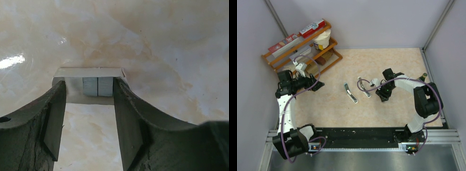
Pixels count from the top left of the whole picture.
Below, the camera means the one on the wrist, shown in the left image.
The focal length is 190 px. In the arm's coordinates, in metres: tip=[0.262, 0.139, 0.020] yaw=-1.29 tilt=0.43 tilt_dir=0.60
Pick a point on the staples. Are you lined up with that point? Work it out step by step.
Staples: at (98, 86)
Going straight down, the gripper lands at: (89, 84)
Error right in the image ≈ 0.007 m
Error up in the image ≈ -0.001 m
Image right, in the arm's axes = (cos(yaw), sin(yaw)) = (cos(-1.29), sin(-1.29)) = (0.277, -0.961)
Image up, in the arm's axes = (-sin(yaw), cos(yaw)) = (0.961, 0.277)
Move = error right × image right + error up × image up = 0.007 × (0.277, -0.961) + (-0.001) × (0.961, 0.277) = (0.001, -0.007) m
Target = tip + move = (0.262, 0.139) + (0.001, -0.007) = (0.263, 0.132) m
Length of the move = √(0.001² + (-0.007)²) = 0.007 m
Lined up (within 0.02 m)? 0.007 < 0.02, so yes
